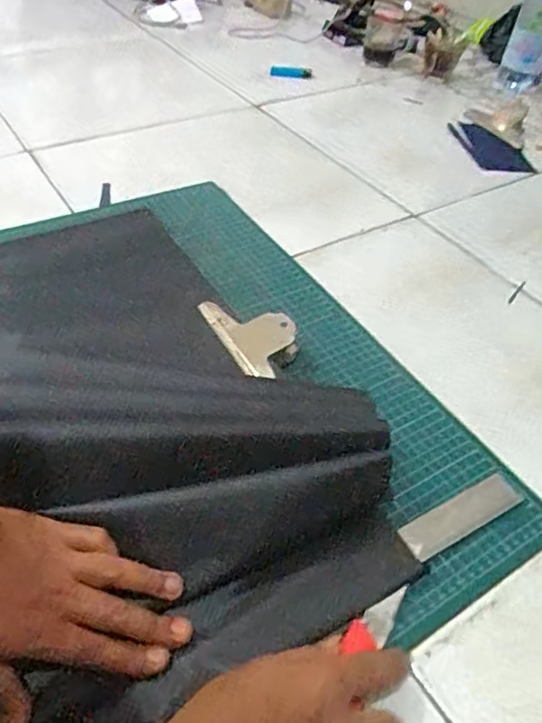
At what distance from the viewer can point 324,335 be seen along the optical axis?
23.76 inches

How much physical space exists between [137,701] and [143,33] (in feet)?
4.351

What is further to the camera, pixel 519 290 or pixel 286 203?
pixel 286 203

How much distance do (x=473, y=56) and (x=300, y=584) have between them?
1270 millimetres

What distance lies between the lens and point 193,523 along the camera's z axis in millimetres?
404

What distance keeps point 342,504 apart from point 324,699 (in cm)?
12.9

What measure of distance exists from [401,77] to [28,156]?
0.739m

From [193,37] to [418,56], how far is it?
19.40 inches

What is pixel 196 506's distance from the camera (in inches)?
15.94

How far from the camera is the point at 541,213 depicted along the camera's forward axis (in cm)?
83.3

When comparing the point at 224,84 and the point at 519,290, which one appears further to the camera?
the point at 224,84

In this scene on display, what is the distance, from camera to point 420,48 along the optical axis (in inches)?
46.60

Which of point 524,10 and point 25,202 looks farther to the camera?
point 524,10

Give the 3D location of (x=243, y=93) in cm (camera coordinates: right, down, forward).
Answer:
(-5.2, -50.0, 105.7)

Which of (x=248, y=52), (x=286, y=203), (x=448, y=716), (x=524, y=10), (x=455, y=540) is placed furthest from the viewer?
(x=248, y=52)

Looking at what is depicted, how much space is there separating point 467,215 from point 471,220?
0.58 inches

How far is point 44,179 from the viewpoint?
2.523ft

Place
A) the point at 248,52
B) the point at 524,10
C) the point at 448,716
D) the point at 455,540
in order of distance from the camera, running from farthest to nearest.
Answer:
the point at 248,52
the point at 524,10
the point at 455,540
the point at 448,716

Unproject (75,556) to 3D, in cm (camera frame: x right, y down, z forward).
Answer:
(-12.4, 12.3, 36.9)

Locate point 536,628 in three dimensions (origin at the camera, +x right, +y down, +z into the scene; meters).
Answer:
(0.184, 0.185, 0.421)

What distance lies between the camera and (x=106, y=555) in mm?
377

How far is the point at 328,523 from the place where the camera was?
414 millimetres

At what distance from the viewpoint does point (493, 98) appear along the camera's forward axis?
3.538 feet
